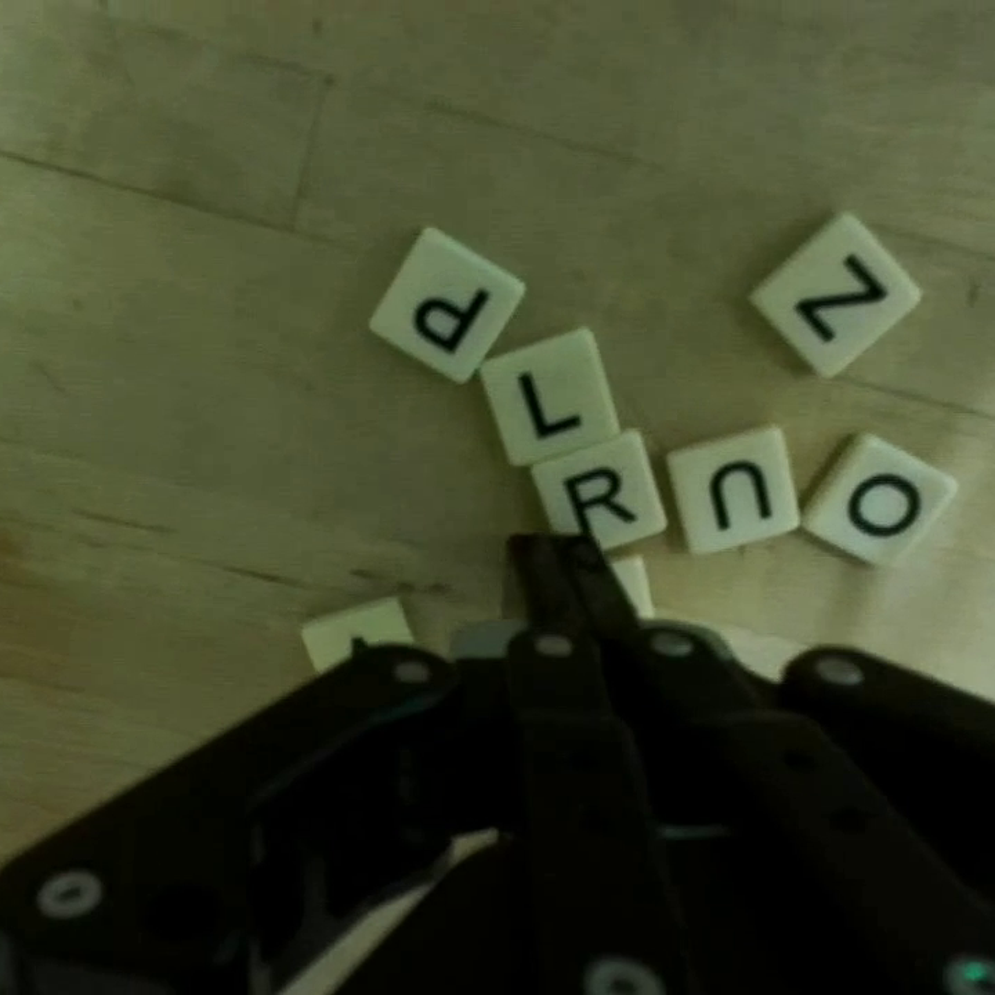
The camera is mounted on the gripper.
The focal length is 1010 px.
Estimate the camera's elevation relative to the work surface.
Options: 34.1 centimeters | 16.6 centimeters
16.6 centimeters

